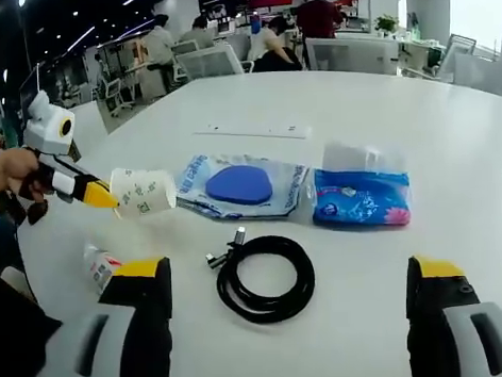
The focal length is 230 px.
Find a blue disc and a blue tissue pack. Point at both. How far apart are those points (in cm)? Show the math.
Blue disc: pixel (237, 186), depth ≈ 35.6 cm
Blue tissue pack: pixel (363, 194), depth ≈ 29.6 cm
Gap in the image plane ≈ 18.4 cm
Depth gap = 35.6 - 29.6 = 6.0 cm
Straight-line distance = √(gap in the image plane² + depth gap²) = √(18.4² + 6.0²) = 19.4 cm
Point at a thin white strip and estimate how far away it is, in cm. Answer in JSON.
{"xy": [252, 130], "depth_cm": 54.8}
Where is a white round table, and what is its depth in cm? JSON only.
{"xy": [478, 157], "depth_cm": 37.3}
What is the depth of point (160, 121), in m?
0.692
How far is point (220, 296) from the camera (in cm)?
21.3
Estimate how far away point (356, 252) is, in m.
0.255
